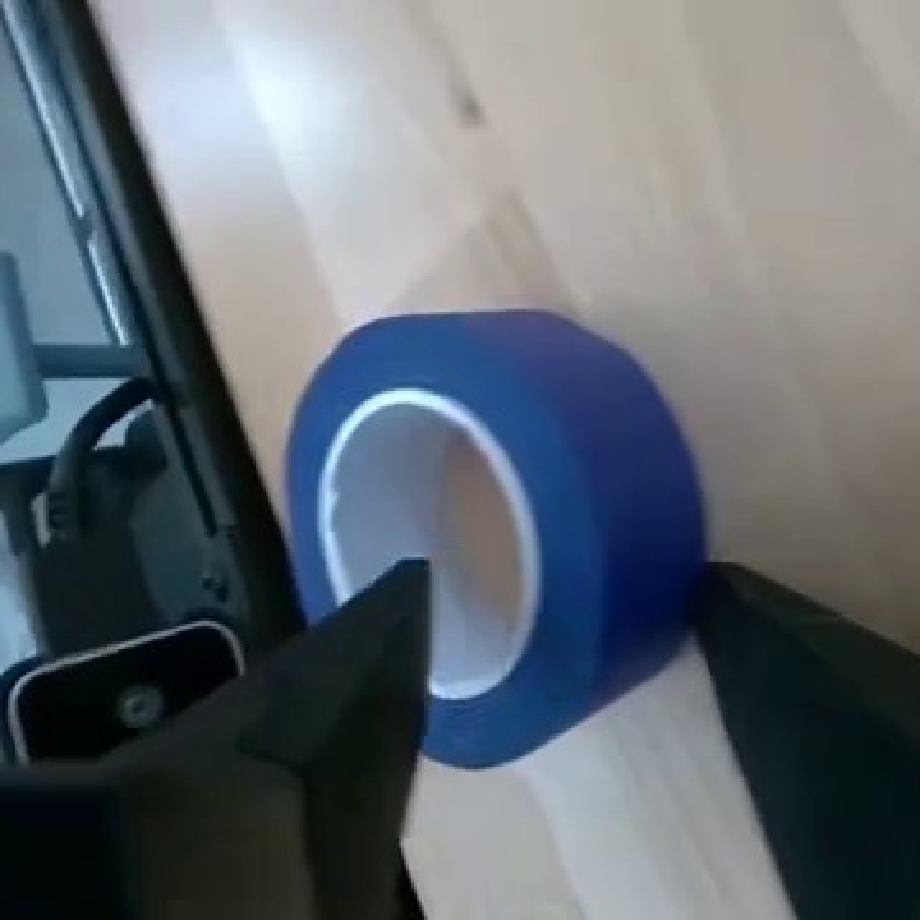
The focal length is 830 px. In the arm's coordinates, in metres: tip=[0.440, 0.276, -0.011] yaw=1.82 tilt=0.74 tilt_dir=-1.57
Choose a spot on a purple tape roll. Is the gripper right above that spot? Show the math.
Purple tape roll: at (555, 486)
Going straight down, the gripper lands at: (582, 597)
Gap right in the image ≈ 0.002 m
Gap up in the image ≈ 0.017 m
Image right, in the arm's axes = (cos(yaw), sin(yaw)) = (cos(1.82), sin(1.82)) = (-0.247, 0.969)
Image up, in the arm's axes = (-sin(yaw), cos(yaw)) = (-0.969, -0.247)
Move = gap right × image right + gap up × image up = 0.002 × (-0.247, 0.969) + 0.017 × (-0.969, -0.247) = (-0.017, -0.002) m
New position = tip + move = (0.440, 0.276) + (-0.017, -0.002) = (0.423, 0.274) m
Length of the move = √((-0.017)² + (-0.002)²) = 0.017 m
Lined up (within 0.02 m)? 0.017 < 0.02, so yes
